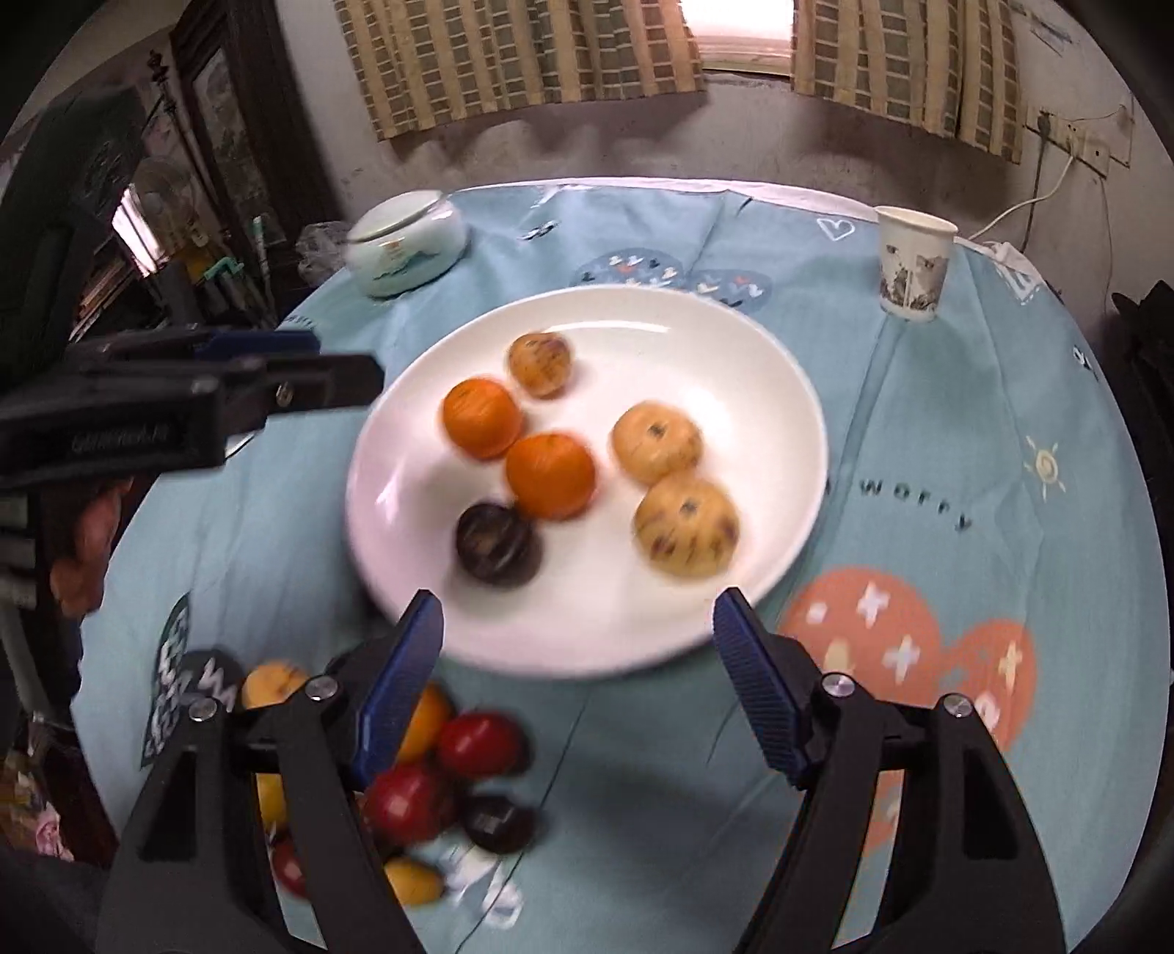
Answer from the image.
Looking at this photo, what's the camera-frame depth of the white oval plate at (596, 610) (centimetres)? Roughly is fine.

Around 19 cm.

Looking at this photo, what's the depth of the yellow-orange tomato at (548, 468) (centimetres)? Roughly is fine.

Around 20 cm.

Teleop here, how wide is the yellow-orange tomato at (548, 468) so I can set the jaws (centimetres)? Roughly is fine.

Around 4 cm.

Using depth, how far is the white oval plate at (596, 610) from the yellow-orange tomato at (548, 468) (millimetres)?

Around 67 mm.

